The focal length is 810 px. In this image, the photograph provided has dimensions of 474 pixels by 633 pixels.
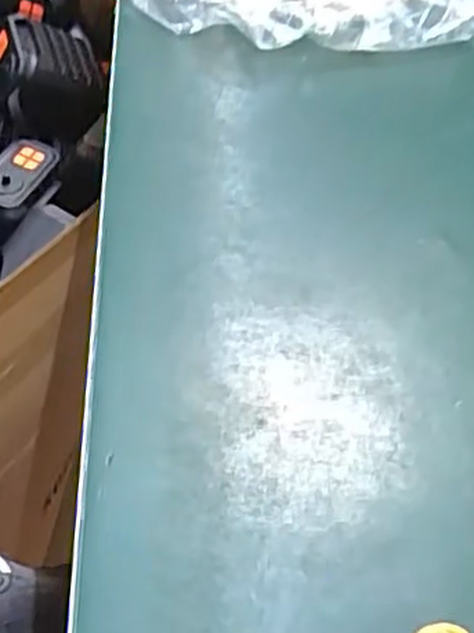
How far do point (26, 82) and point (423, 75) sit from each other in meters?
0.313

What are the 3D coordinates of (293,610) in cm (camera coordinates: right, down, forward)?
(2.2, 11.8, 32.7)

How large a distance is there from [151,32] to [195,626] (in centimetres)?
38.5

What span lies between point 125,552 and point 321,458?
0.098 metres

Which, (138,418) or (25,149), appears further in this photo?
(25,149)

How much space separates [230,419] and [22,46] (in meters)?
0.444

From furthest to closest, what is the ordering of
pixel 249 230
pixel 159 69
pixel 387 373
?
pixel 159 69, pixel 249 230, pixel 387 373

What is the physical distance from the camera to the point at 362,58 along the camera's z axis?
0.540 m

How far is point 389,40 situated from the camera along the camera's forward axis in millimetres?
543

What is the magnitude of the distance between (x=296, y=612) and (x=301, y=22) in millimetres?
359

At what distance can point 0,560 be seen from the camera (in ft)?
1.642

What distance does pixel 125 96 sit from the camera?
1.665 ft

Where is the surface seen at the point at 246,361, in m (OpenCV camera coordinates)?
(0.004, 0.022, 0.395)

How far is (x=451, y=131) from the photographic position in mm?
516

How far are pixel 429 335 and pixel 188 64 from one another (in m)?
0.236

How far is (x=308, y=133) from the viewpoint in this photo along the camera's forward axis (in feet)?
1.636

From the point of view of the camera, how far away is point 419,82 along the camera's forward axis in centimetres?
53.9

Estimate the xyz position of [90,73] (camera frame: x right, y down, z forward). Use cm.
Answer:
(-12.7, -20.9, 69.7)

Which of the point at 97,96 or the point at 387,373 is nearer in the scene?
the point at 387,373

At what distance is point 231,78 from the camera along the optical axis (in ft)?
1.705

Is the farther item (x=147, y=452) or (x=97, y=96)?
(x=97, y=96)

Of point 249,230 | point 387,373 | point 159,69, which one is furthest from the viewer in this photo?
point 159,69

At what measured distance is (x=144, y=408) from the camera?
0.375m
